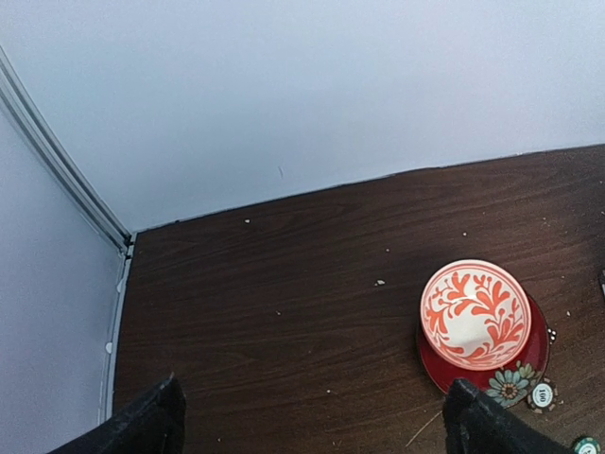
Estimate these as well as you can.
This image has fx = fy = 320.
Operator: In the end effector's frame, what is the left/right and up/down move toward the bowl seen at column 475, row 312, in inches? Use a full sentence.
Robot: The sideways and vertical offset from the gripper's axis to the bowl seen at column 475, row 312 is 6.9in to the right and 4.5in down.
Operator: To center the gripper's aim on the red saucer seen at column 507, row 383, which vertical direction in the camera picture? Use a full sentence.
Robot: Seen from the hand camera, aiming at the red saucer calls for a shift down.
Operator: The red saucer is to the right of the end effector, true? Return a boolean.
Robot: True
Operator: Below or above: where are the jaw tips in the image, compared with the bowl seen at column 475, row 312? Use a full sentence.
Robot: In the image, the jaw tips are below the bowl seen at column 475, row 312.
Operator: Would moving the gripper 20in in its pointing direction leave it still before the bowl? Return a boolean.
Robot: False
